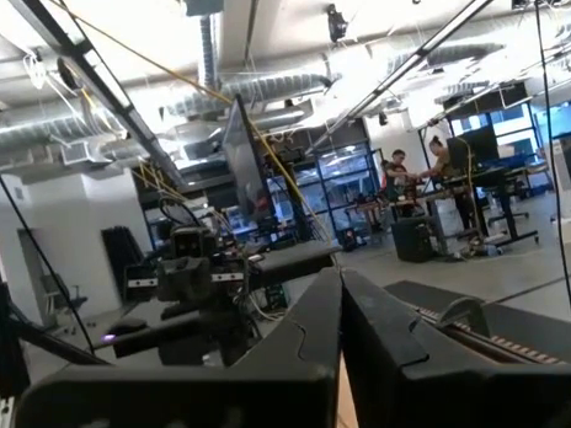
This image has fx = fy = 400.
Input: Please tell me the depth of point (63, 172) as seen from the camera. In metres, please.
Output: Estimated at 5.551 metres.
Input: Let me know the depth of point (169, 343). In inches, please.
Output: It's 45.8 inches away.
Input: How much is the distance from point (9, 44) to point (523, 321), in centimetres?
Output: 457.1 centimetres
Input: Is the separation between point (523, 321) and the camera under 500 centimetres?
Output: Yep
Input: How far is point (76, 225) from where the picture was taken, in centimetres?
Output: It's roughly 548.1 centimetres from the lens.
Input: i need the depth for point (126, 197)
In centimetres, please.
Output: Roughly 560.0 centimetres.
